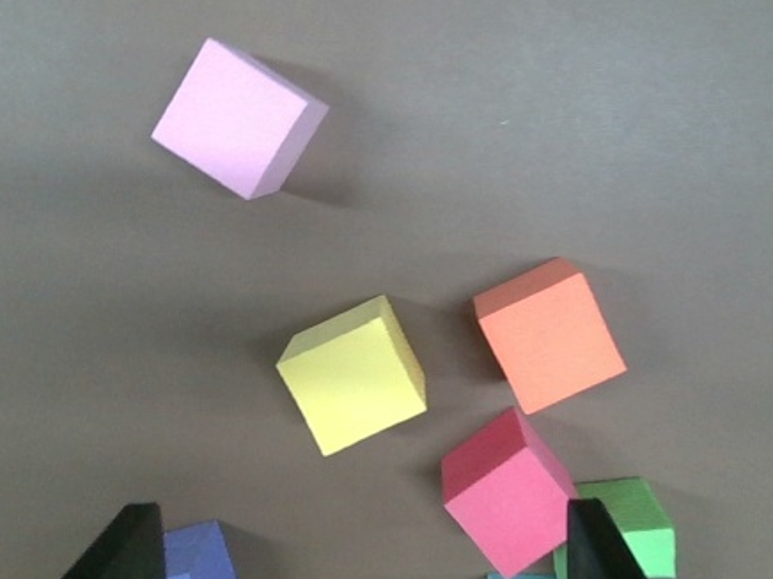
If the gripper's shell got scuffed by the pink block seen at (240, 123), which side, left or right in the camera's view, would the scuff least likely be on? right
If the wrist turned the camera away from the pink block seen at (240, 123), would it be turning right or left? right
